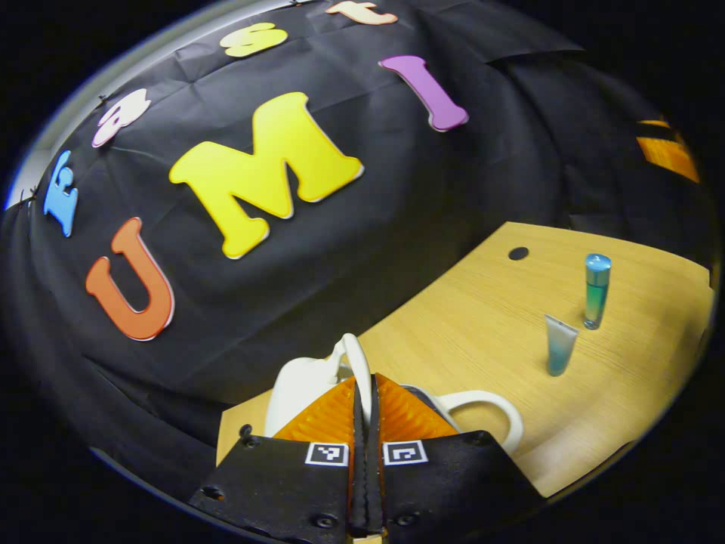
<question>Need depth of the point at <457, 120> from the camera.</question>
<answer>20 in</answer>
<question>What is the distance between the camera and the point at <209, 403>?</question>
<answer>21 in</answer>
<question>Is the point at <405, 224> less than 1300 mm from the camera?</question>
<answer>yes</answer>
